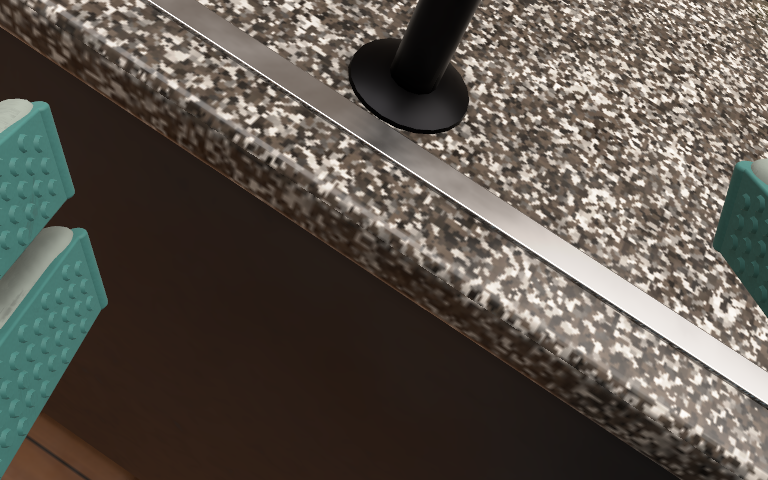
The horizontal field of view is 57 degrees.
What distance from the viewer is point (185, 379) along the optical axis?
73.4cm

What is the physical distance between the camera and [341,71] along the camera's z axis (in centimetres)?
45.7

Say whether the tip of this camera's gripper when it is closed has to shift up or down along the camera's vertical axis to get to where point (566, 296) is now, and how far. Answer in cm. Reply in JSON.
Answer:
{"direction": "down", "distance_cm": 4.0}

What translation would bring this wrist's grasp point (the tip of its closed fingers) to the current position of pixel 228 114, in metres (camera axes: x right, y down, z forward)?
(-0.093, -0.066, 0.275)

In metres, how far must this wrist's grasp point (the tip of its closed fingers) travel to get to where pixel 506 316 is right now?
0.27

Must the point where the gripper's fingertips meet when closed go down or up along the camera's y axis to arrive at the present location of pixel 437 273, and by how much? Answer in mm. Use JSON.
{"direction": "down", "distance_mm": 25}

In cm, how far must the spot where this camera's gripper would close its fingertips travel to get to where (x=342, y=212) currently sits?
27.0

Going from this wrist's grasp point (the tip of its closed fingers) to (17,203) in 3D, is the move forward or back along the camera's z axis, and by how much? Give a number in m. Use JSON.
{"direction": "back", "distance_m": 0.020}

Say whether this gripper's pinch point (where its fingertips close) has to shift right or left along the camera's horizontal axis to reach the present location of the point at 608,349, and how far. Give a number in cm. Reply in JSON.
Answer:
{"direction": "right", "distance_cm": 12.5}

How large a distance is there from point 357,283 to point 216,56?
0.17 meters

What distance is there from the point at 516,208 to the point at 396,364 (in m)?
0.16

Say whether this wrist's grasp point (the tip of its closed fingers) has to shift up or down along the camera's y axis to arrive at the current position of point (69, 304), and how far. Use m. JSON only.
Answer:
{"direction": "down", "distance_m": 0.018}

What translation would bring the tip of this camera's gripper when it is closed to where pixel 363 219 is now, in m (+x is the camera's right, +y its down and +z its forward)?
(-0.014, -0.005, 0.267)

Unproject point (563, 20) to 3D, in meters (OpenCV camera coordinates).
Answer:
(0.147, -0.179, 0.573)

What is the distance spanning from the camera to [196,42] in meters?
0.43

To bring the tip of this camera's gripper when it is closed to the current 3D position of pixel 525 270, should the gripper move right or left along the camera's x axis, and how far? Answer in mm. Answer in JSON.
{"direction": "right", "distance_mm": 80}

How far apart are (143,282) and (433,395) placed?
0.28m

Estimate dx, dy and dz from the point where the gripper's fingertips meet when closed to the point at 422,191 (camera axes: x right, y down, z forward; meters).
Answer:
(0.020, -0.023, 0.289)

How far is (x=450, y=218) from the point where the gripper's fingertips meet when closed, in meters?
0.29

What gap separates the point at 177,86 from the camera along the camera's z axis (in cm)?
40.8
